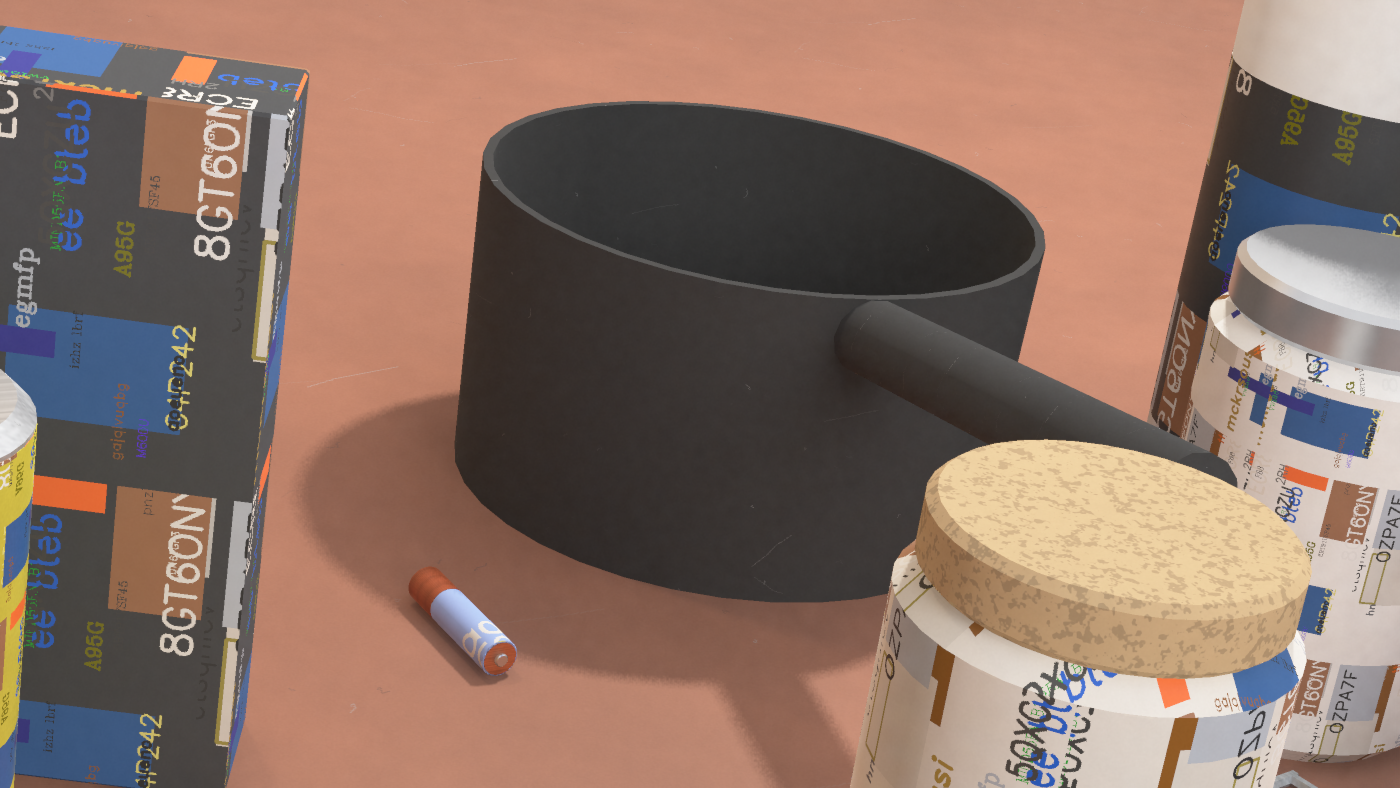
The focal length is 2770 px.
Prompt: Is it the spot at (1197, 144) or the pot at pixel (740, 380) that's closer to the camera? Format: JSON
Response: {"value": "pot at pixel (740, 380)"}

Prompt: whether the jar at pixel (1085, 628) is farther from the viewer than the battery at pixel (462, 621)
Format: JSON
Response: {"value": false}

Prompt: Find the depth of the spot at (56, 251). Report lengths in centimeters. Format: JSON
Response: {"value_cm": 59.8}

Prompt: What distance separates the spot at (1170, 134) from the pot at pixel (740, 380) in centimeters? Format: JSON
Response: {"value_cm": 59.8}

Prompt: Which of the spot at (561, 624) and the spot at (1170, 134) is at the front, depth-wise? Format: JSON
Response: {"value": "spot at (561, 624)"}

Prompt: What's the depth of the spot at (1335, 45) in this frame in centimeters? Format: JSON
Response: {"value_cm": 77.9}

